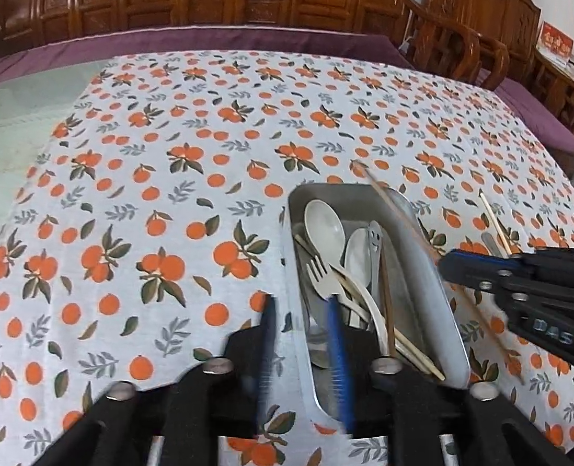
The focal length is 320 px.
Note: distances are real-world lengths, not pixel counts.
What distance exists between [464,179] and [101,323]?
0.494m

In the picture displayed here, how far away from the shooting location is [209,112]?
1.469 feet

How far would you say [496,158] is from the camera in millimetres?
483

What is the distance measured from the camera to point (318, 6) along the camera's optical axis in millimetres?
1046

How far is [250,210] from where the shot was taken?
13.39 inches

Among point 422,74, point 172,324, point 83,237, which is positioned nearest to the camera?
point 172,324

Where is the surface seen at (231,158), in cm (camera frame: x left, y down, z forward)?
(7.0, -9.3, 38.9)

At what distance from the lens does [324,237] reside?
0.297 metres

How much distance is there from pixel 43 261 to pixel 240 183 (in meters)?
0.242

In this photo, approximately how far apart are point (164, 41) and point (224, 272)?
99.4cm

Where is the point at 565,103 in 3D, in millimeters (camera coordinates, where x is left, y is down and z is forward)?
(-1304, -604, 988)

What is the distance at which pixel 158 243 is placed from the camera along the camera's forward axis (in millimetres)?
301

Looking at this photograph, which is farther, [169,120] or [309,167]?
[169,120]

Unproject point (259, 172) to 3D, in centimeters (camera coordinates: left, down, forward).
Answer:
(3.4, -7.2, 37.9)

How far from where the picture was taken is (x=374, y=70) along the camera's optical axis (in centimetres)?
63.2

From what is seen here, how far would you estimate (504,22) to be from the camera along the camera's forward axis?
3.453ft

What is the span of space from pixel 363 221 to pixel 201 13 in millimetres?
1172

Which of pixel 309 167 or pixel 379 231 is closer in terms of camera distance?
pixel 379 231

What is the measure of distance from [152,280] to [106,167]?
18.3cm

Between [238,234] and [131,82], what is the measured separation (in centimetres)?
40.8

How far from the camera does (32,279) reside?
252 mm

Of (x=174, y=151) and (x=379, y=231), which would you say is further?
(x=174, y=151)

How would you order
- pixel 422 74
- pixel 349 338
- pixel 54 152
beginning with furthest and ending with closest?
pixel 422 74 > pixel 54 152 > pixel 349 338
